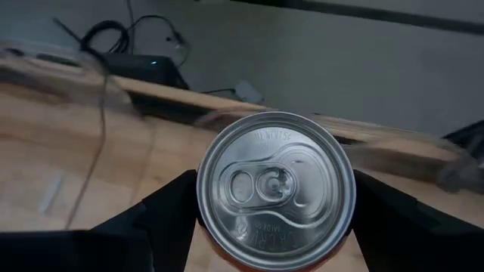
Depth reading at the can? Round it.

The camera is 9 cm from the can.

